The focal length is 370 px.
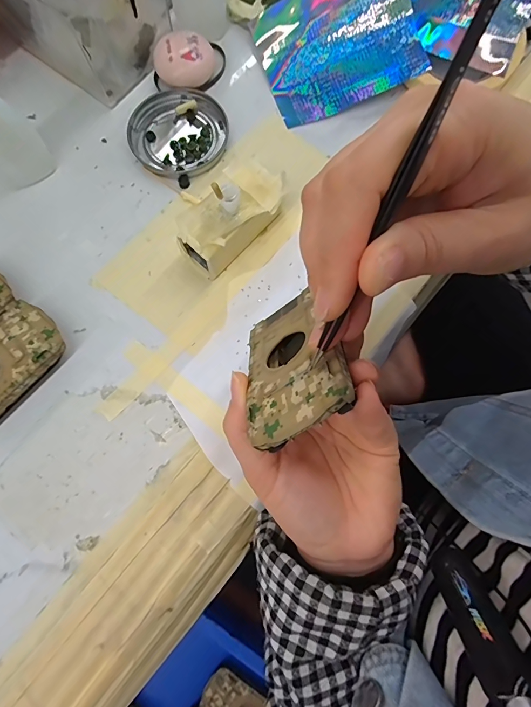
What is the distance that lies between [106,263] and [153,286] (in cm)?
4.2

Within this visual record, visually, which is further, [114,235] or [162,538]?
[114,235]

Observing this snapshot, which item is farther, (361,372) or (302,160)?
(302,160)

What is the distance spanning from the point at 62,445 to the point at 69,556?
7.1 cm

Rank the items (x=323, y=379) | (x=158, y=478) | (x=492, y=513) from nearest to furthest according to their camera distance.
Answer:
1. (x=323, y=379)
2. (x=492, y=513)
3. (x=158, y=478)

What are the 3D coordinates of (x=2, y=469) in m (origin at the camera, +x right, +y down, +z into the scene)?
(-0.179, 0.079, 0.255)

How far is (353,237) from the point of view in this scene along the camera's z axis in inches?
4.48

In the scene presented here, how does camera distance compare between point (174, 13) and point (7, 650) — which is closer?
point (7, 650)

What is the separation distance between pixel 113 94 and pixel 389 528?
0.39 m

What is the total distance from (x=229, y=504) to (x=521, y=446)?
19.2 centimetres

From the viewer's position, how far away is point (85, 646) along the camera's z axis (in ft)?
0.73

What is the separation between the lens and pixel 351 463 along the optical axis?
0.21 meters

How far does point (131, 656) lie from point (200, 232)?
0.27 meters

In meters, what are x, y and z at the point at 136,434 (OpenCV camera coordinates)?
(-0.089, 0.056, 0.258)

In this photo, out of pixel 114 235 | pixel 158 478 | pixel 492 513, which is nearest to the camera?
pixel 492 513

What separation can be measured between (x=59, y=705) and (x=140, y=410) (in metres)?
0.17

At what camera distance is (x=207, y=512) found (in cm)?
24.1

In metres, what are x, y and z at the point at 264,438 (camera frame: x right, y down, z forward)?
(-0.001, 0.035, 0.155)

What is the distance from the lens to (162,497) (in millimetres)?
245

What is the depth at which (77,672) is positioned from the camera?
0.22m

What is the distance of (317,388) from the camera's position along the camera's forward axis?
0.15m

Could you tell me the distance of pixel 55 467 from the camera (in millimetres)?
253

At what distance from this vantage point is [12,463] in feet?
0.84
